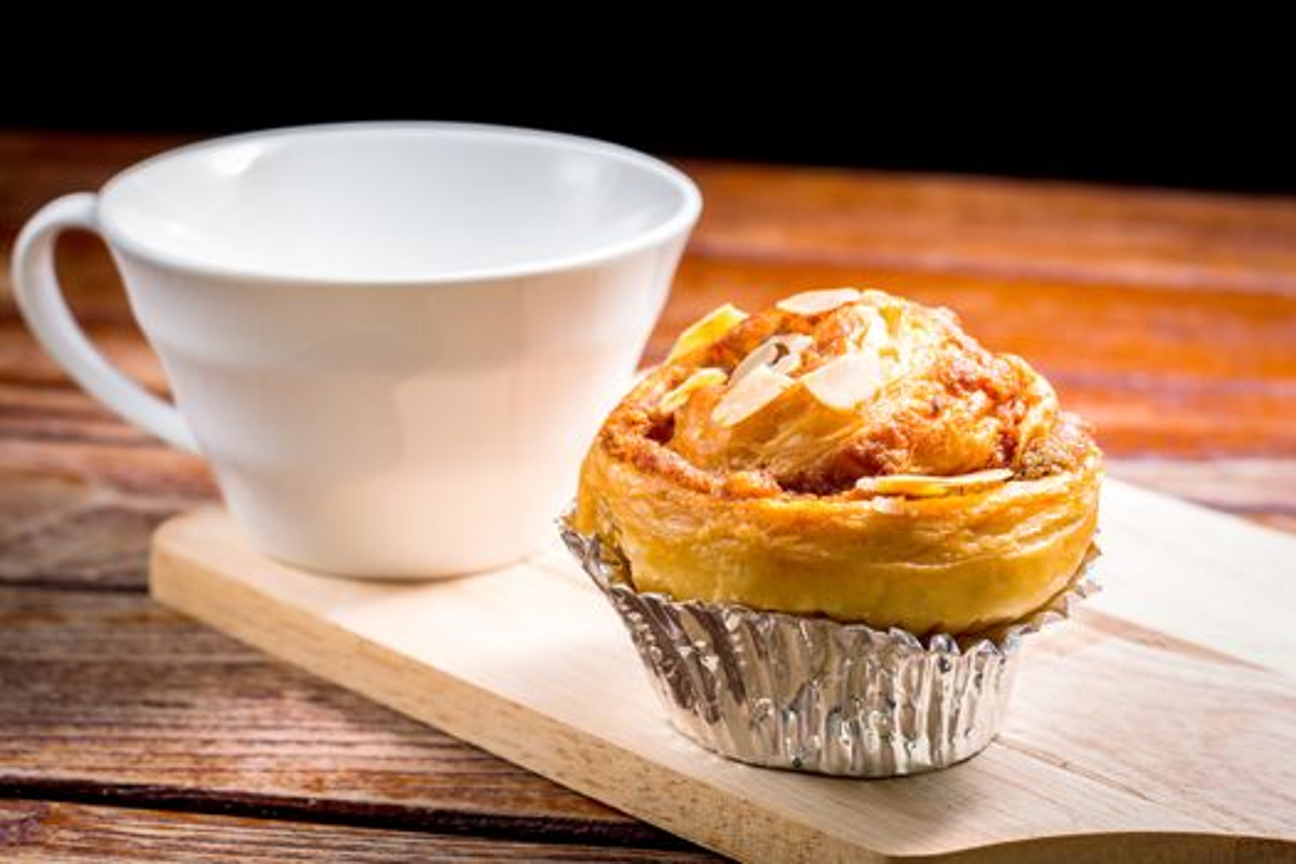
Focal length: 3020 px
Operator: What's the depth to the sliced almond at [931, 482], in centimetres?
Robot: 43.5
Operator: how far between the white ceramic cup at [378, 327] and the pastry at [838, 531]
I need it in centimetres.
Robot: 9.8
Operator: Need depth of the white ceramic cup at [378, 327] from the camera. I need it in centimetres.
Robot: 49.0
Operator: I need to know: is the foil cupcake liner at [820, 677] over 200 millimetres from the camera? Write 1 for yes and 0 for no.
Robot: 1
